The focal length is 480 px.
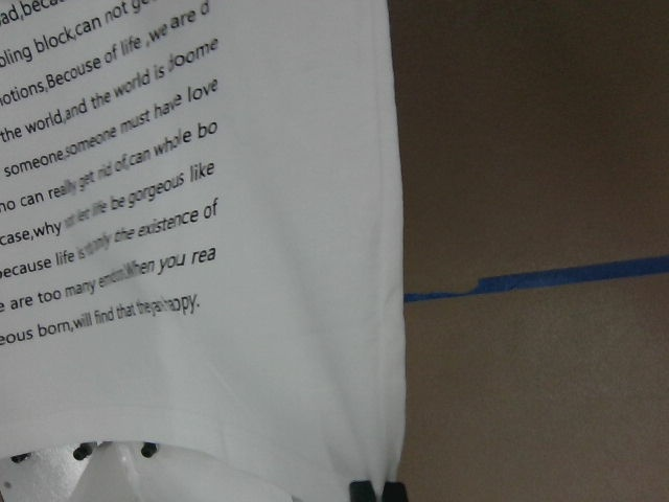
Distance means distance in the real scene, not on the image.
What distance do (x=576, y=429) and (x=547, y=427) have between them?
1.7cm

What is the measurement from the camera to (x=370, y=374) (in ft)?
0.59

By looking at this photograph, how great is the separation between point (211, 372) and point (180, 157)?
0.11 metres

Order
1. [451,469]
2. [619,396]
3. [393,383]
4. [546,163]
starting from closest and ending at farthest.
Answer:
[393,383], [546,163], [619,396], [451,469]

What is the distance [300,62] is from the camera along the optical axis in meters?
0.21

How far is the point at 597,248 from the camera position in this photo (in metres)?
0.28

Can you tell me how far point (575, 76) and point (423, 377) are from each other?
19.9cm

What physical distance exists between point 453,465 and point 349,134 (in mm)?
243

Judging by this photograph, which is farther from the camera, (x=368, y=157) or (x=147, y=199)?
(x=147, y=199)

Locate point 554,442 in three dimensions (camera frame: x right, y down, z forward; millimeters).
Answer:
(140, 124, 309)

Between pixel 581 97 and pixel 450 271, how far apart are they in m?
0.12

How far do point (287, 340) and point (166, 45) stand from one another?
151 mm

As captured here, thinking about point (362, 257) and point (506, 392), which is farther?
point (506, 392)

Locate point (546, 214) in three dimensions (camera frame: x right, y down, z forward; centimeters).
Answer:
(12.2, -2.0, 28.0)

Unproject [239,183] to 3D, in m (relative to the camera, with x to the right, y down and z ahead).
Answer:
(-0.044, -0.030, 0.219)

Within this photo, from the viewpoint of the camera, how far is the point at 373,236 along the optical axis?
0.19 m

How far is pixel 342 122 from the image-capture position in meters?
0.20

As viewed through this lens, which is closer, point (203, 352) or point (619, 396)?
point (203, 352)

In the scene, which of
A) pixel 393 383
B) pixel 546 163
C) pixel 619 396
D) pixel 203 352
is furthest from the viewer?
pixel 619 396

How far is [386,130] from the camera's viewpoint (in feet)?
0.64

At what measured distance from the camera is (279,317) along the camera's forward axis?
20.7 centimetres

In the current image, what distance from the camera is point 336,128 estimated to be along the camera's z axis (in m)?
0.20

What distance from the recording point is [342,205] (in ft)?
0.64
